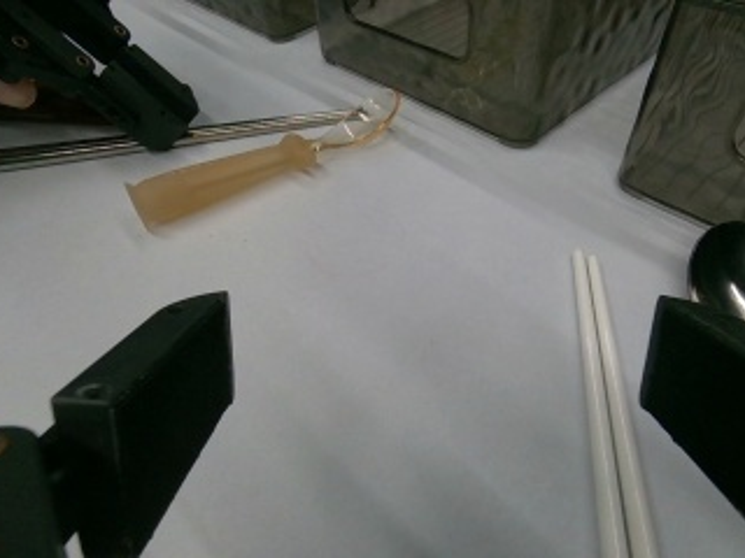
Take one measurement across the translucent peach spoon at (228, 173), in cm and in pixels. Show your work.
Actual span ≈ 13.1 cm
Endpoints: (136, 208), (393, 112)
Span in pixels = √((393 − 136)² + (208 − 112)²) = 274 px
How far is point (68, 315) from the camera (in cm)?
18.4
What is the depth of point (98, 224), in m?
0.217
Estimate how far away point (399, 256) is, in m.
0.193
